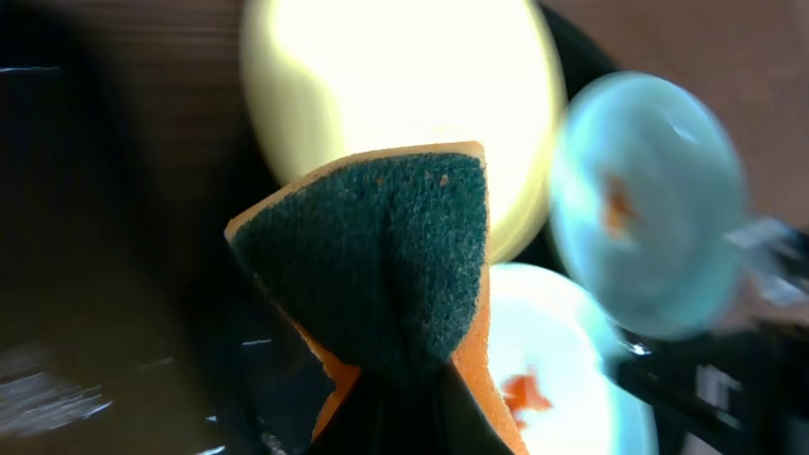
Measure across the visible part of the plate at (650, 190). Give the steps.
Actual size ≈ 18.7 cm
Opposite edges: (631, 330), (664, 80)
Apparent size = √((664 - 631)² + (330 - 80)²) = 252 px
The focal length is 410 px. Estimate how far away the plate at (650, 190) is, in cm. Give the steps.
Distance = focal length · actual size / apparent size = 410 · 18.7 / 252 = 30.4 cm
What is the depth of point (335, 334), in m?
0.078
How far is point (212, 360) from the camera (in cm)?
16.6
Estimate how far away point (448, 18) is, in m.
0.244
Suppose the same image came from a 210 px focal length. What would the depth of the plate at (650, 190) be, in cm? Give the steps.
Distance = focal length · actual size / apparent size = 210 · 18.7 / 252 = 15.6 cm
